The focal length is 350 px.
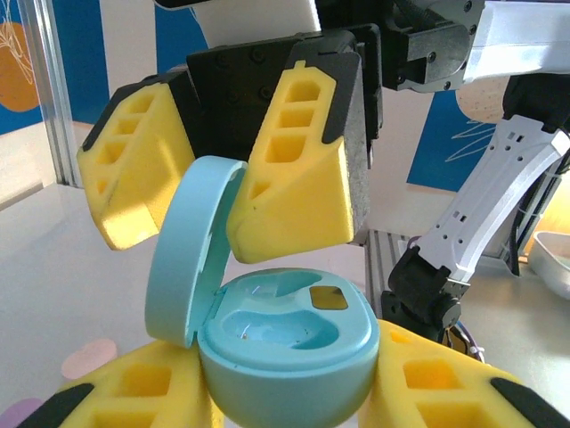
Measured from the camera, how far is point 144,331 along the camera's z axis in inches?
18.53

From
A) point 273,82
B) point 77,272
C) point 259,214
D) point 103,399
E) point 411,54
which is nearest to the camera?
point 103,399

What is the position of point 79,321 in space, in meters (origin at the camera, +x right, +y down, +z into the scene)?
(-0.280, 0.148, 0.470)

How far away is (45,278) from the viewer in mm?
530

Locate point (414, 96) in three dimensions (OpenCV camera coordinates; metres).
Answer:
(0.238, -0.213, 0.645)

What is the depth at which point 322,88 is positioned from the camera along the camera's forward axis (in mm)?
103

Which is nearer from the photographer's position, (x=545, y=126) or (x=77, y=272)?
(x=545, y=126)

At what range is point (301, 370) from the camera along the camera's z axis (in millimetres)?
61

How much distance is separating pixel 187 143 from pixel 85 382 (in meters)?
0.10

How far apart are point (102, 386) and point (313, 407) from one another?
0.04 m

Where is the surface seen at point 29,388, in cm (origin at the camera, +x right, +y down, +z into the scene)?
(-28.4, 19.6, 38.5)

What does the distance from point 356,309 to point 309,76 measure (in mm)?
72

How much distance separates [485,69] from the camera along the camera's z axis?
0.27m

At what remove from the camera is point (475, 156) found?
676mm

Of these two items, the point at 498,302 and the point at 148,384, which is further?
the point at 498,302

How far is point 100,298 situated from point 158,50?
481 mm

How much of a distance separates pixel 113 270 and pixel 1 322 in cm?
15.3

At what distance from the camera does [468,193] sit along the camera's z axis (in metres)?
0.42

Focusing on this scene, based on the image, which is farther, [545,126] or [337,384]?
[545,126]

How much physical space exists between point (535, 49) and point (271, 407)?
34.6 cm

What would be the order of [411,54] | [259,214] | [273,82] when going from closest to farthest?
[259,214], [273,82], [411,54]

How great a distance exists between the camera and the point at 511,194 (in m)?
0.40

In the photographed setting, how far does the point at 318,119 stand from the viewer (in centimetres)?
9.6
